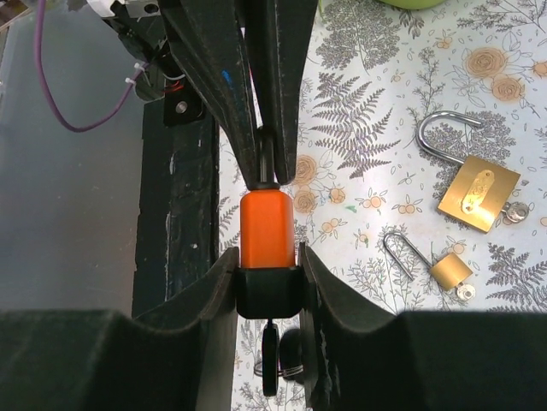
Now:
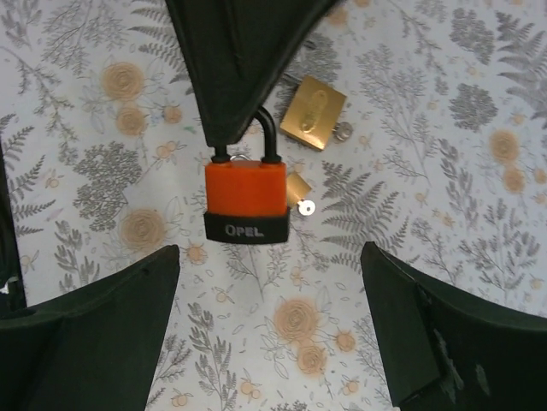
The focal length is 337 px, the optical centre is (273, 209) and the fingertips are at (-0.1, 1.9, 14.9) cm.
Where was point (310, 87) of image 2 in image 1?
[475, 167]
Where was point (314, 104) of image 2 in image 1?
[479, 183]
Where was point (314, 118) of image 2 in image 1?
[479, 198]
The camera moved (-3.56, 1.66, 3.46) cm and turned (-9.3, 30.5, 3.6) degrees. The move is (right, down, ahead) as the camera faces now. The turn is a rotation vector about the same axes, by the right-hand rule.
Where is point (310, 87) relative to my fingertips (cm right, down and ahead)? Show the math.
In image 1: (475, 167)
Lens distortion: small
With the camera's turn undone = (475, 167) rotated by (9.3, -30.5, -3.6) degrees = (274, 113)
Disparity in x = 274 - 310 = -36 px
Pixels from centre = 274 - 273 = 1 px
Depth = (focal length * move right - pixels from centre * move ahead) / disparity = (337 * (-3.56) - 1 * 3.46) / (-36) = (-1199.72 - 3.46) / (-36) = -1203.18 / (-36) = 33.4 cm
Right of the camera = (x - centre x) * depth / focal length = (310 - 273) * 33.4 / 337 = 3.7 cm
Down from the camera = (y - centre y) * depth / focal length = (87 - 209) * 33.4 / 337 = -12.1 cm
From the fingertips = (right, down, depth) - fingertips = (3.7, -12.1, 33.4) - (-0.1, 1.9, 14.9) = (3.8, -14.0, 18.5) cm
Between the fingers? no
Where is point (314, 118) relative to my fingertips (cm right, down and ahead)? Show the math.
In image 1: (479, 198)
Lens distortion: small
With the camera's turn undone = (479, 198) rotated by (9.3, -30.5, -3.6) degrees = (277, 141)
Disparity in x = 277 - 314 = -37 px
Pixels from centre = 277 - 273 = 4 px
Depth = (focal length * move right - pixels from centre * move ahead) / disparity = (337 * (-3.56) - 4 * 3.46) / (-37) = (-1199.72 - 13.84) / (-37) = -1213.56 / (-37) = 32.8 cm
Right of the camera = (x - centre x) * depth / focal length = (314 - 273) * 32.8 / 337 = 4.0 cm
Down from the camera = (y - centre y) * depth / focal length = (118 - 209) * 32.8 / 337 = -8.9 cm
From the fingertips = (right, down, depth) - fingertips = (4.0, -8.9, 32.8) - (-0.1, 1.9, 14.9) = (4.1, -10.8, 17.9) cm
Between the fingers? no
